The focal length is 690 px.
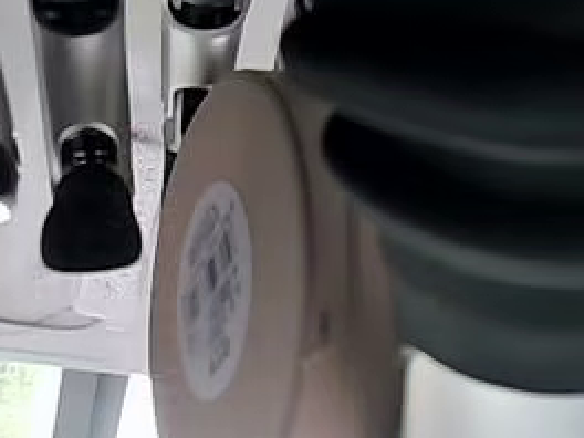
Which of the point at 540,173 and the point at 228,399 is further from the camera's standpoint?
the point at 228,399

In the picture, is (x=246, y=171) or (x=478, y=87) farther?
(x=246, y=171)

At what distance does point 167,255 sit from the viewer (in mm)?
127

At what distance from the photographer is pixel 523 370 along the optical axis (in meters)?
0.07

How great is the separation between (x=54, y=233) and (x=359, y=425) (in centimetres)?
6.5

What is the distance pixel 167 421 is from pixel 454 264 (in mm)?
72

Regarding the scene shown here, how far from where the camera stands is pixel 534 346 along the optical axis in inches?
2.62

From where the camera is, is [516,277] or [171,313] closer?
[516,277]

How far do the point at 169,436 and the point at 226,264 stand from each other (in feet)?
0.12

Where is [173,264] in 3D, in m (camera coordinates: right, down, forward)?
(-0.021, 0.008, 0.124)

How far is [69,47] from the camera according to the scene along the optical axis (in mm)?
115

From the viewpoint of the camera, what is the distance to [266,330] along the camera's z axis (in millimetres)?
91

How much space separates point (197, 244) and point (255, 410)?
3.2cm

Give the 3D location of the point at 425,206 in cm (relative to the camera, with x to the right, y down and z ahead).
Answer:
(1.2, -0.1, 6.3)

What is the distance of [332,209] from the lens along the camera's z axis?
0.284 feet

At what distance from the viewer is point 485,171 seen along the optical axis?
6.1 cm

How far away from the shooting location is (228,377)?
0.10 m
